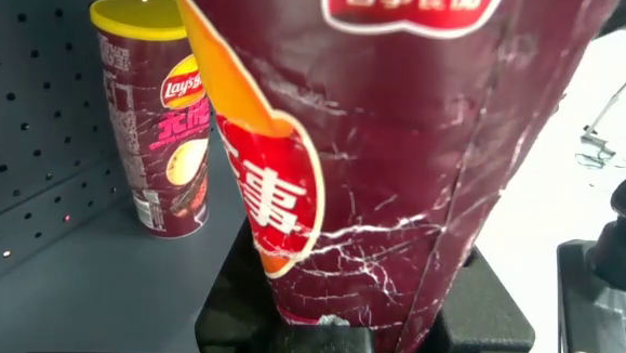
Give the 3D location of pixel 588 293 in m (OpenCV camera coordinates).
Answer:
(0.373, 0.159, 0.476)

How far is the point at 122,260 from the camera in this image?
0.32 meters

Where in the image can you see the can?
(401, 161)

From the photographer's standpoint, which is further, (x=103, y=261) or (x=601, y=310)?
(x=601, y=310)

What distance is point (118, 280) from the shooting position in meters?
0.30

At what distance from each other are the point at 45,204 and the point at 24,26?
0.14 m

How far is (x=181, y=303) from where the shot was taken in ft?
0.97

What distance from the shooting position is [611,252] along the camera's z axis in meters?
0.47

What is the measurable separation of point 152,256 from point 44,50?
18.9 centimetres

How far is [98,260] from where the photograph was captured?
0.32 meters

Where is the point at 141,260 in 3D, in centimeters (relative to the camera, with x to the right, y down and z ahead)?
(-15.5, 7.6, 32.3)

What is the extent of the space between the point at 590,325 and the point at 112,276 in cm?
54.4

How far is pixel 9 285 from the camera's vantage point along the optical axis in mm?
287

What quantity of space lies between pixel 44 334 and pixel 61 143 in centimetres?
15.2

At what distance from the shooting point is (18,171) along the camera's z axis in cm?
28.5

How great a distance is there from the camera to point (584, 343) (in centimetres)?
41.8

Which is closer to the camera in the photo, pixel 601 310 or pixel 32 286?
pixel 32 286
